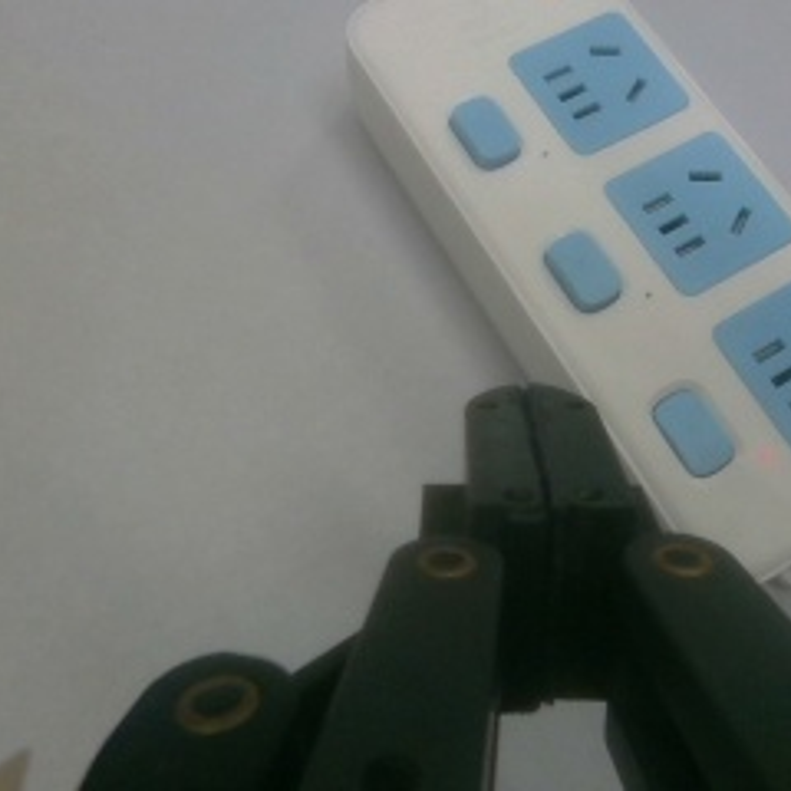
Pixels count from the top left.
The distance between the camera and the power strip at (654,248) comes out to 15.8 cm.
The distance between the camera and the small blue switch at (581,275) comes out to 15.3 cm.
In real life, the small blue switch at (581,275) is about 1.8 cm long.
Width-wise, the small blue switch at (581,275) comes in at 1.2 cm.
